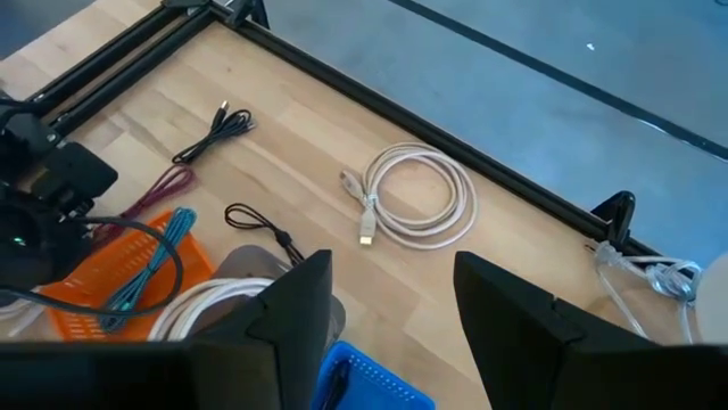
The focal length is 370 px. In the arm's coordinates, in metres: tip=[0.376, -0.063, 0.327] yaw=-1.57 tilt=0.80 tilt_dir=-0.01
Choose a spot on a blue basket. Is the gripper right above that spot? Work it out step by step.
Blue basket: pixel (378, 391)
Going straight down, the gripper lands at: (370, 348)
Error right in the picture ≈ 0.008 m
Error up in the picture ≈ -0.044 m
Picture right, in the arm's axes = (cos(yaw), sin(yaw)) = (cos(-1.57), sin(-1.57)) = (0.001, -1.000)
Picture up, in the arm's axes = (-sin(yaw), cos(yaw)) = (1.000, 0.001)
Move = error right · picture right + error up · picture up = 0.008 · (0.001, -1.000) + (-0.044) · (1.000, 0.001) = (-0.044, -0.008) m
Goal = tip + move = (0.376, -0.063) + (-0.044, -0.008) = (0.332, -0.071) m
Distance to move = √((-0.044)² + (-0.008)²) = 0.045 m
Lined up (within 0.02 m)? 0.045 ≥ 0.02, so no
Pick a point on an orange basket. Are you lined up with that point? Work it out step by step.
Orange basket: pixel (109, 268)
Going straight down, the gripper lands at: (370, 348)
Error right in the picture ≈ -0.295 m
Error up in the picture ≈ 0.079 m
Picture right, in the arm's axes = (cos(yaw), sin(yaw)) = (cos(-1.57), sin(-1.57)) = (0.001, -1.000)
Picture up, in the arm's axes = (-sin(yaw), cos(yaw)) = (1.000, 0.001)
Move = error right · picture right + error up · picture up = -0.295 · (0.001, -1.000) + 0.079 · (1.000, 0.001) = (0.079, 0.295) m
Goal = tip + move = (0.376, -0.063) + (0.079, 0.295) = (0.455, 0.232) m
Distance to move = √(0.079² + 0.295²) = 0.305 m
Lined up (within 0.02 m)? 0.305 ≥ 0.02, so no
